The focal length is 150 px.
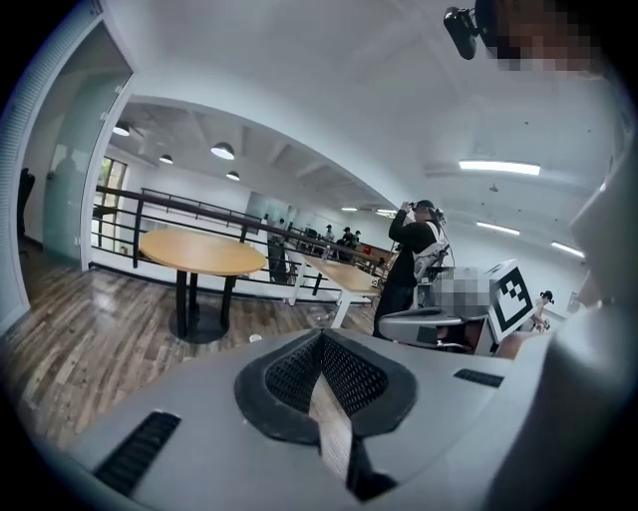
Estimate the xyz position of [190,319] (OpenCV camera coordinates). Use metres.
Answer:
(-1.200, 0.603, 1.080)

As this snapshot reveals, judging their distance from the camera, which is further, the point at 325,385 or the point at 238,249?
the point at 238,249

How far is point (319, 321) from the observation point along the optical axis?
1.928 meters

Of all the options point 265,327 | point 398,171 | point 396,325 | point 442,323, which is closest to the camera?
point 442,323

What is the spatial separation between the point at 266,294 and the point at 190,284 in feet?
3.287

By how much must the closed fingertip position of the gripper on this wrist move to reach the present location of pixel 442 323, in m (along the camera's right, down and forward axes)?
(0.125, 0.022, 0.019)

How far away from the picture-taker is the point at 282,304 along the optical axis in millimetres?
2029

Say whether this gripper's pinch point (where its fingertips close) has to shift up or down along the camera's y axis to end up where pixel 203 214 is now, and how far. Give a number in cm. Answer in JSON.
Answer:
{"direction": "up", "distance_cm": 52.6}

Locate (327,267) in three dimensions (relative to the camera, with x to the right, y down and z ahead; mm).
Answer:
(85, 151, 1741)

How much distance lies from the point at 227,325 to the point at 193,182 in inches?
286.70

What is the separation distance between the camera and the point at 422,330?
141 millimetres

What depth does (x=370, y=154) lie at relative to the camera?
2.327 metres

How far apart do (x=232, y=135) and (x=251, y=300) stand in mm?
5548

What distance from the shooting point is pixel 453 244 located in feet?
15.150

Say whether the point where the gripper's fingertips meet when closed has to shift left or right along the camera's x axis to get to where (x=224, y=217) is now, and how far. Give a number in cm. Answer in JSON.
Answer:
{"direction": "left", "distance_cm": 113.8}

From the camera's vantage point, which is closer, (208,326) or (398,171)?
(208,326)

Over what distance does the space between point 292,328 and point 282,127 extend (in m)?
2.456

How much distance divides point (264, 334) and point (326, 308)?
1.192 m

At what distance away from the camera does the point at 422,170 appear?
9.581 ft

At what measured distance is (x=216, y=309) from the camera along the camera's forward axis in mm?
1386

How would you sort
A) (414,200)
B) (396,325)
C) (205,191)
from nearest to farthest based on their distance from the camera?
(396,325), (414,200), (205,191)

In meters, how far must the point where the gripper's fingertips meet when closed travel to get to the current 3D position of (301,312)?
2.047

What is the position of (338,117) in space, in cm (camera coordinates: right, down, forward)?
(28.5, -215.3, 185.4)

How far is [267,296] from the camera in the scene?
78.42 inches

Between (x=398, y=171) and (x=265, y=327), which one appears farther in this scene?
(x=398, y=171)

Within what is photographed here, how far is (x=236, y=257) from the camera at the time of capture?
103.6 centimetres

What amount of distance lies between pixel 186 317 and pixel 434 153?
4601mm
